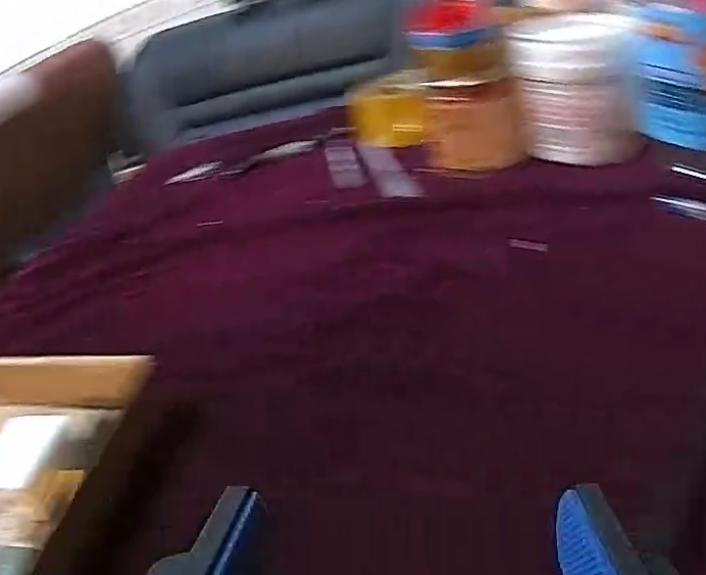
From the lens, point (382, 15) is about 140.2 cm away.
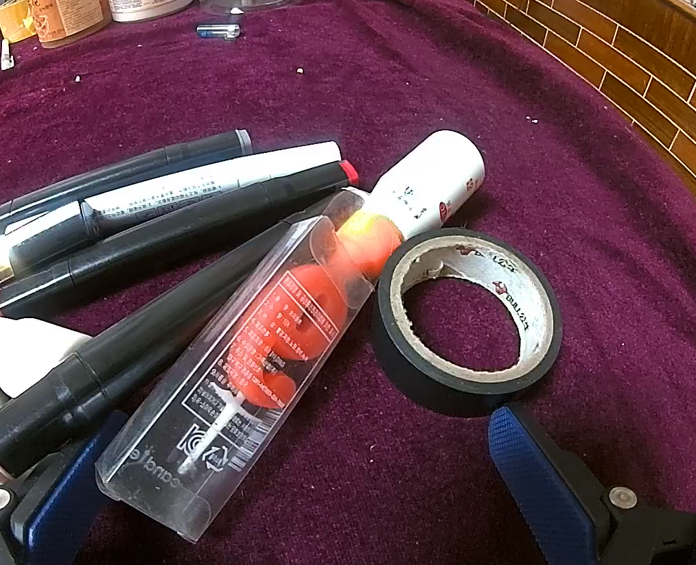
From the lens, point (45, 453) is about 7.7 cm away.
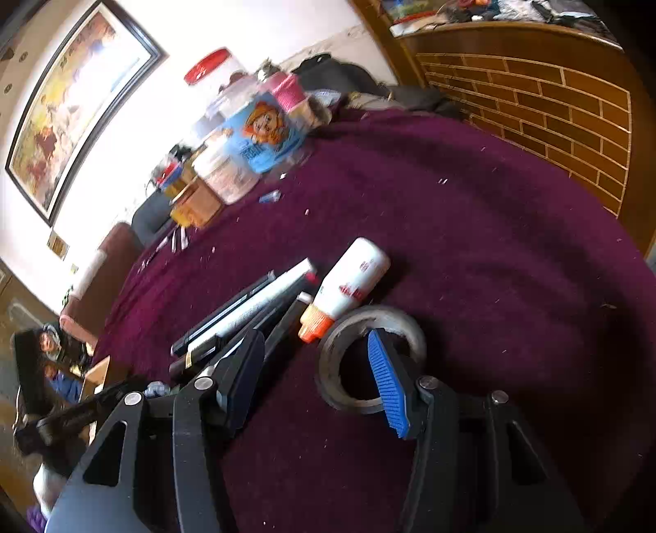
From the lens, point (304, 74) is about 110.4 cm away.
